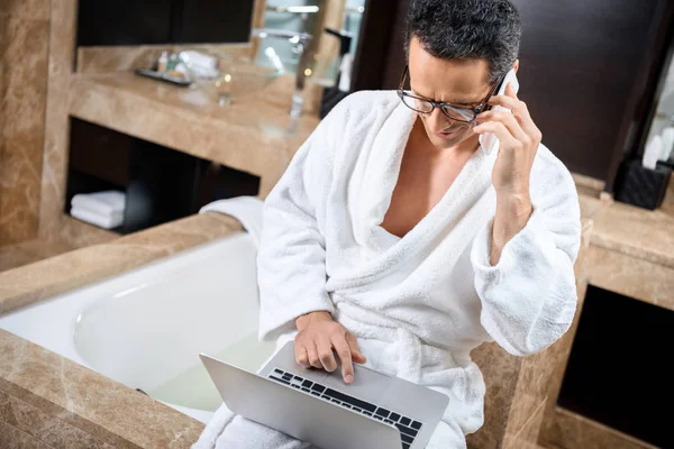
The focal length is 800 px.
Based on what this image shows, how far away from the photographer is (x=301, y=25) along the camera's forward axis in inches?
118

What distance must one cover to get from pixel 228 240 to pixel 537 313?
1.21m

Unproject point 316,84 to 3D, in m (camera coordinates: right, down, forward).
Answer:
(-0.08, -0.53, 3.03)

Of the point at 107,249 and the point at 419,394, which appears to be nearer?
the point at 419,394

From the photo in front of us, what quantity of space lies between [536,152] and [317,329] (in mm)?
490

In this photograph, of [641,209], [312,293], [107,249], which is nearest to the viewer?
[312,293]

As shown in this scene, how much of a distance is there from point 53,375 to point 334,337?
54 centimetres

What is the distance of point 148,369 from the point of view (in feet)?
6.72

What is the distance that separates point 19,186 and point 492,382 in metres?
2.18

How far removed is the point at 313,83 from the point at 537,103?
2.80 ft

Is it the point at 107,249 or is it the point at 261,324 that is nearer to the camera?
the point at 261,324

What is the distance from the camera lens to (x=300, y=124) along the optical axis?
2.91 meters

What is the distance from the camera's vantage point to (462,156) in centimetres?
147

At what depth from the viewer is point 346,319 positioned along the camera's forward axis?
1.53 m

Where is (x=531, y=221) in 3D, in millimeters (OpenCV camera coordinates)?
(306, -4, 1263)

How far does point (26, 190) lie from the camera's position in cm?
317

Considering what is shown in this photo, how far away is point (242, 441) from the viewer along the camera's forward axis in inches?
52.1

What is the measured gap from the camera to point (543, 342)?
1.34m

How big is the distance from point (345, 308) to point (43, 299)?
715mm

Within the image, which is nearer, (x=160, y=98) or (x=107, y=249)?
(x=107, y=249)

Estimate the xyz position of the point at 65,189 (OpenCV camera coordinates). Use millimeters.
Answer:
(-1086, -142, 3219)

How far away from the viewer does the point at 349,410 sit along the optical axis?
118 centimetres

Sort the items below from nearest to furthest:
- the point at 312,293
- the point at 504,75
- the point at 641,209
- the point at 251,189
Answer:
the point at 504,75, the point at 312,293, the point at 641,209, the point at 251,189
